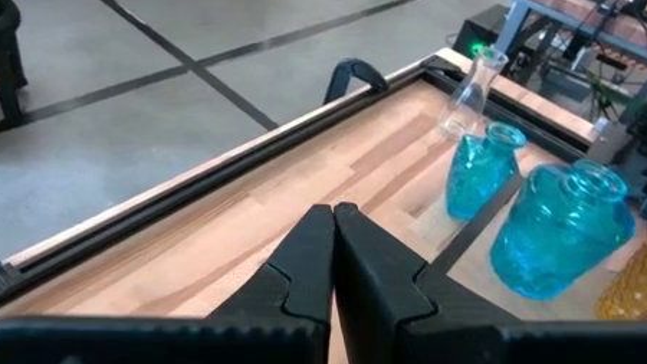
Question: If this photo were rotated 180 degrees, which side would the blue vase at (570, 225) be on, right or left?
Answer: left

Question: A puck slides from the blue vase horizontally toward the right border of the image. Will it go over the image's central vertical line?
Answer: no

